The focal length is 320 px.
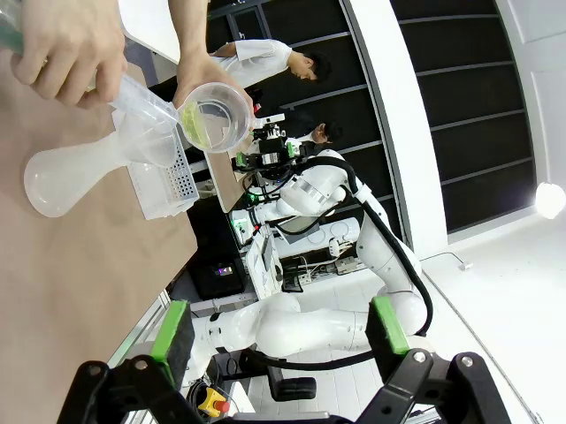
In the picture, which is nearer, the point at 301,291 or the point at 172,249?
the point at 172,249

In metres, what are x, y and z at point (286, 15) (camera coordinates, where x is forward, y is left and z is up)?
(4.436, -0.064, 3.242)

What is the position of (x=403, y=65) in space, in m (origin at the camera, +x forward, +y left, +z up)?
(4.162, -1.808, 2.254)

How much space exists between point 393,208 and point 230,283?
3280mm

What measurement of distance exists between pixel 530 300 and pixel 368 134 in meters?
3.367

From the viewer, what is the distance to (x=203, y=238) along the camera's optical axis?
2190 millimetres

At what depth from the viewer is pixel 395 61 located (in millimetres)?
4158

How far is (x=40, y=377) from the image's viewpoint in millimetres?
283

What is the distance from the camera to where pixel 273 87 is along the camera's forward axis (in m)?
4.645

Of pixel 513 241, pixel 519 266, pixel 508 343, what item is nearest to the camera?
pixel 508 343

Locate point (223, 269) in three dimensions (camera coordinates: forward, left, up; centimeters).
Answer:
(272.0, 51.0, -45.7)

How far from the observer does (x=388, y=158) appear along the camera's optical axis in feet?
15.621

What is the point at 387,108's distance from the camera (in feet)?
14.235

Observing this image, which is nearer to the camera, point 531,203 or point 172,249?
point 172,249

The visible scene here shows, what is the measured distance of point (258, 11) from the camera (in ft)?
14.580

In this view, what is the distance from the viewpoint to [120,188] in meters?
0.620

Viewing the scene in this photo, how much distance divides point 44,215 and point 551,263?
493.3cm

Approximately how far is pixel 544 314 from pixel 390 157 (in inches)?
125.01

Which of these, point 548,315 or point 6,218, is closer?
point 6,218

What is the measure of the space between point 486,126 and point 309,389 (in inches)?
186.41

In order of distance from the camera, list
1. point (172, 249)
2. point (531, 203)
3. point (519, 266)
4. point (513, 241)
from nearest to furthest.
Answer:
point (172, 249) → point (519, 266) → point (513, 241) → point (531, 203)

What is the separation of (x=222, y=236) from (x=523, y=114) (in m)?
5.401

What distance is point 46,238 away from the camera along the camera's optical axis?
0.377m
